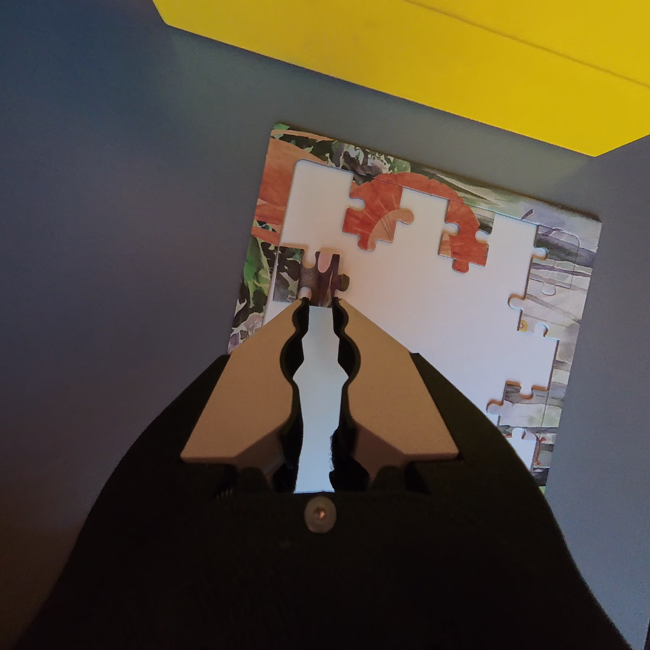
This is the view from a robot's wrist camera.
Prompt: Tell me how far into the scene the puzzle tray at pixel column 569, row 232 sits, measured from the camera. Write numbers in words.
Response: one hundred seventy-seven millimetres

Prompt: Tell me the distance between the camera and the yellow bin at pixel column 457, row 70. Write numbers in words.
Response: one hundred thirty-six millimetres

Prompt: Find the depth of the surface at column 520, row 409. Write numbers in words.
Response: one hundred seventy-seven millimetres

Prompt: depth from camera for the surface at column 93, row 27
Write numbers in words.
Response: one hundred thirty-nine millimetres

